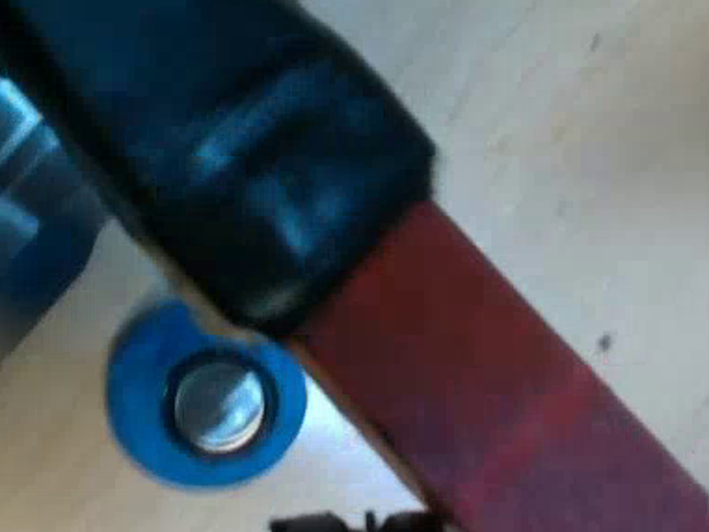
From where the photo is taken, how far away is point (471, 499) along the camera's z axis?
4.16 inches

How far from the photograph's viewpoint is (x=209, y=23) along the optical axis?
0.100 m

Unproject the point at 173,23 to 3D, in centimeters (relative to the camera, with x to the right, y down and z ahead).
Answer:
(-1.6, -2.1, 9.9)

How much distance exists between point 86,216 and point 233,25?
17.0cm

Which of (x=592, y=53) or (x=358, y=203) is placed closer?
(x=358, y=203)

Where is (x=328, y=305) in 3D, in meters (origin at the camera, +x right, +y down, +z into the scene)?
(-0.002, 0.004, 0.104)

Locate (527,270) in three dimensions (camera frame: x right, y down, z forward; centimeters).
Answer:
(4.8, 0.1, 31.5)

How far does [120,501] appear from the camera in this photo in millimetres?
288

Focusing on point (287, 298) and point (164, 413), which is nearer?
point (287, 298)

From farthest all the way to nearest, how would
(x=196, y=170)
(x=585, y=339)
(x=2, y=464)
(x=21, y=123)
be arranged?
(x=585, y=339) → (x=2, y=464) → (x=21, y=123) → (x=196, y=170)

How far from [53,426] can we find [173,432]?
31 mm

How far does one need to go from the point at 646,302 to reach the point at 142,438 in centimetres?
14.5

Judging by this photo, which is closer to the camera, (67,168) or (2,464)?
(67,168)

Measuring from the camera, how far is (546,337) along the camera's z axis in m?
0.108

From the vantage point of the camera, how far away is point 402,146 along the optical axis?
0.337 ft

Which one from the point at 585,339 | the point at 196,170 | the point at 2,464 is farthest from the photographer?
the point at 585,339

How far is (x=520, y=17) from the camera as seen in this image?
321 mm

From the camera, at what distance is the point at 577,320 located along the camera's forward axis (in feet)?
1.039

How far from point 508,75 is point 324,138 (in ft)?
0.743

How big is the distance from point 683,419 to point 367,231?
0.242 m

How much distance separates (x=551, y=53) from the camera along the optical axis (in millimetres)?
322

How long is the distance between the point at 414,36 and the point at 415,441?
224 millimetres

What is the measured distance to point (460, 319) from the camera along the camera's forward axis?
4.18 inches
